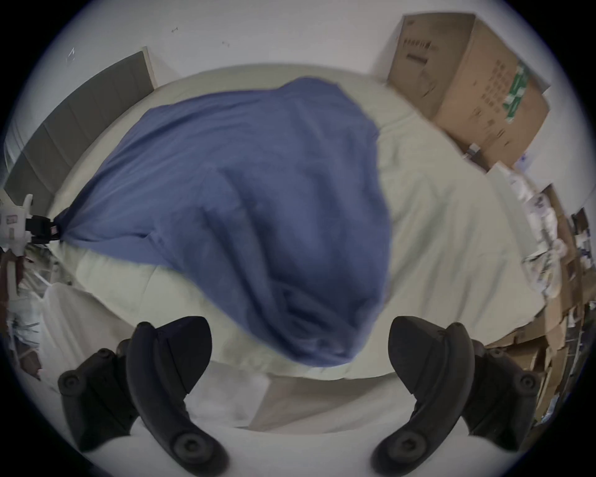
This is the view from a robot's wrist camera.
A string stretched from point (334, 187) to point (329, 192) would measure 10 mm.
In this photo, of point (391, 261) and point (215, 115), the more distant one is point (215, 115).
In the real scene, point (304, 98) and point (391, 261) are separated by 396 mm, point to point.
